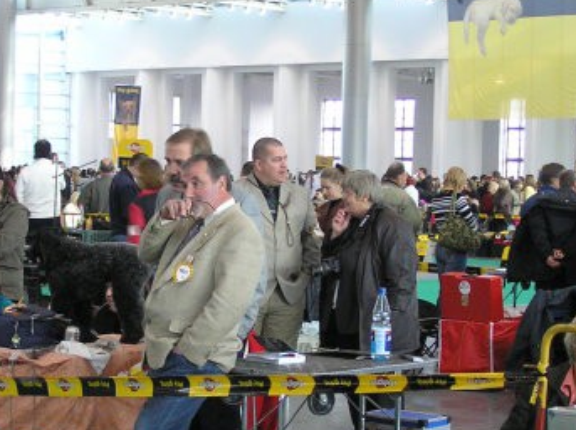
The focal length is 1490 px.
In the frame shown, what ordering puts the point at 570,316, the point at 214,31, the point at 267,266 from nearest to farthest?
the point at 267,266, the point at 570,316, the point at 214,31

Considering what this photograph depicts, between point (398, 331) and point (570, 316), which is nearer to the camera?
point (398, 331)

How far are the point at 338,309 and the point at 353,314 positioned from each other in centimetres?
10

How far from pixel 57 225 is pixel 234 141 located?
27.2 m

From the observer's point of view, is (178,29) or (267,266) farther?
(178,29)

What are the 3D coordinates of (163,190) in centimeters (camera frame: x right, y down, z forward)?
(-75, -15, 895)

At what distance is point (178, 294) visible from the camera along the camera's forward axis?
19.6ft

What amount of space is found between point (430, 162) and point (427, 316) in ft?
95.6

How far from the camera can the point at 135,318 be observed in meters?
7.65

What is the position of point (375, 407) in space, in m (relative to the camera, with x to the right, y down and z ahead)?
(0.44, 0.97, 7.50)

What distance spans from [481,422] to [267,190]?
2.98 metres

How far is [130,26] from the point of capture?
4286 centimetres

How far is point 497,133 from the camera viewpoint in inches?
1526

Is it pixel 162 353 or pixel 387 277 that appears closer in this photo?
pixel 162 353

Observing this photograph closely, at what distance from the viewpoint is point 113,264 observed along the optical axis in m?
7.81

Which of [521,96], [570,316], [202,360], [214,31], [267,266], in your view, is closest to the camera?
[202,360]

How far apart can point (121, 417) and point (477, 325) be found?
5.10 m

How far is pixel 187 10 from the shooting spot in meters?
41.0

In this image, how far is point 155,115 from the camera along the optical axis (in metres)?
43.0

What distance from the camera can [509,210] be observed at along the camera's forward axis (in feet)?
86.5

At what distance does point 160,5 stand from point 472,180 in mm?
9269

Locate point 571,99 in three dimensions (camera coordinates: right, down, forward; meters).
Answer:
(5.54, -2.24, 29.15)

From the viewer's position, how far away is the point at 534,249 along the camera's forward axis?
1029 cm
